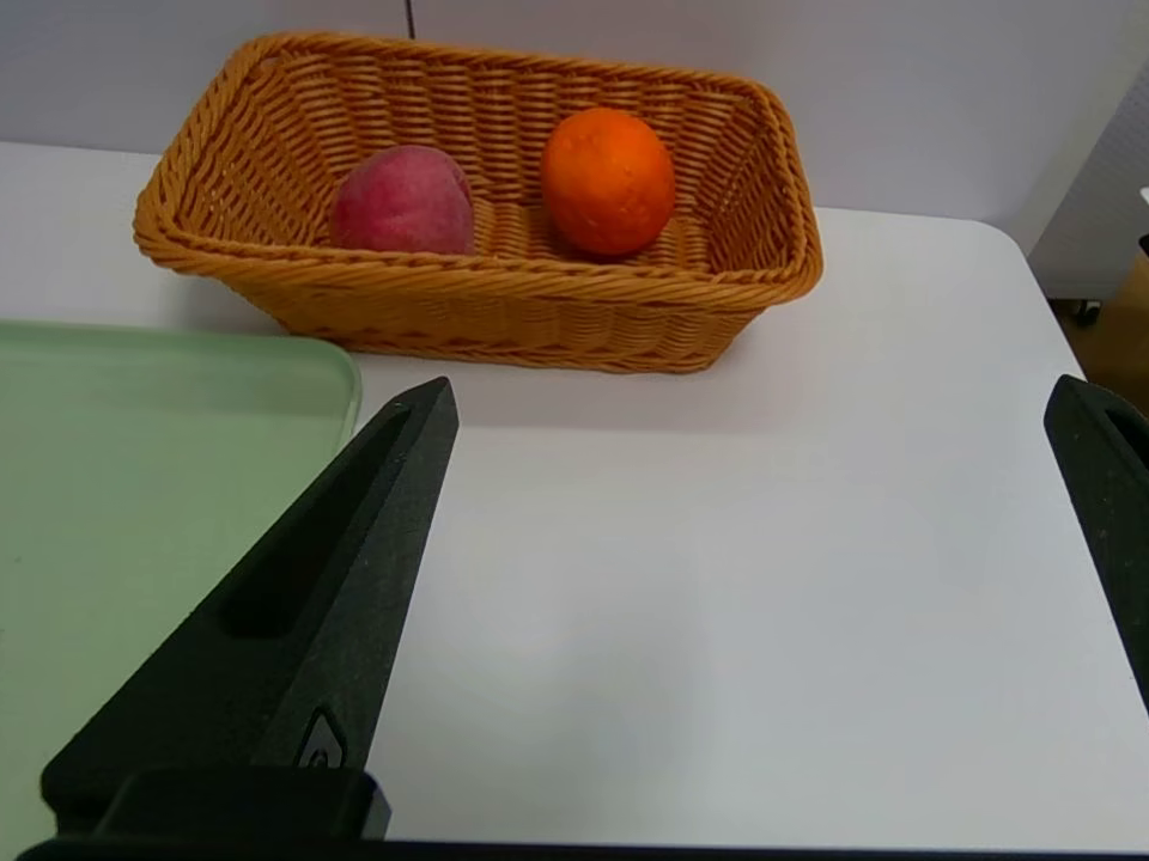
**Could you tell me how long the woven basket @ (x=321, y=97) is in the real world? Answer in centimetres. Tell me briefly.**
29.3 cm or so.

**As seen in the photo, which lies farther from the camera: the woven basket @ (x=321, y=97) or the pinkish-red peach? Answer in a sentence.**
The woven basket is further.

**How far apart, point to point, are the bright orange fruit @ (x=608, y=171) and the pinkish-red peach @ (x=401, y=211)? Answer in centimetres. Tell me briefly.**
Straight line: 10.5 cm.

